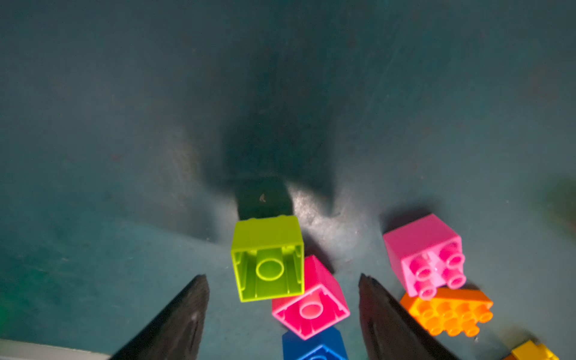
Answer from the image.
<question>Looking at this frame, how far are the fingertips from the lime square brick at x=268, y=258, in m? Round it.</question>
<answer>Roughly 0.02 meters.</answer>
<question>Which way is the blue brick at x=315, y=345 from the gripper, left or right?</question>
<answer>Right.</answer>
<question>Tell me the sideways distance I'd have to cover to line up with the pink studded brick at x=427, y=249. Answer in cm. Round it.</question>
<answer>7 centimeters to the right.</answer>
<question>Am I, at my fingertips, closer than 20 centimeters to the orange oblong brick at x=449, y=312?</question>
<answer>Yes.</answer>
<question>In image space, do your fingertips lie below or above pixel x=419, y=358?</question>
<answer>Above.</answer>
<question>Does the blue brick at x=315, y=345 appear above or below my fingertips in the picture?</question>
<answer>Below.</answer>
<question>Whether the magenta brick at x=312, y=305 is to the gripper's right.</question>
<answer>Yes.</answer>
